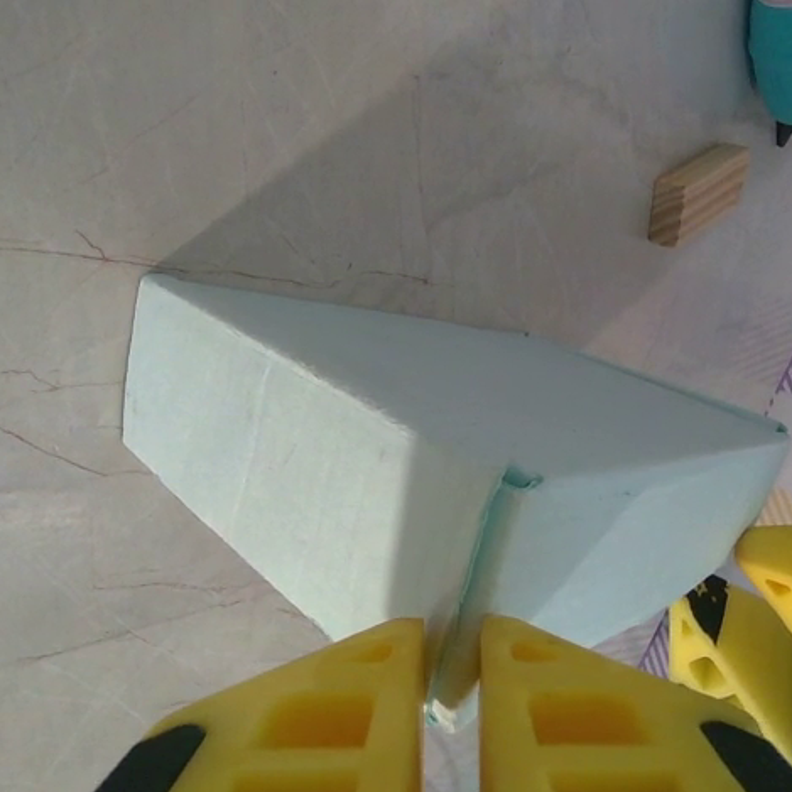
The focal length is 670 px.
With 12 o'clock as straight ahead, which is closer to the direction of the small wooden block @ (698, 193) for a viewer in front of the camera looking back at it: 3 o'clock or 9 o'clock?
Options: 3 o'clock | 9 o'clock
9 o'clock

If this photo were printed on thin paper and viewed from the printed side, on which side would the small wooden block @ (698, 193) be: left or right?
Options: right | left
right

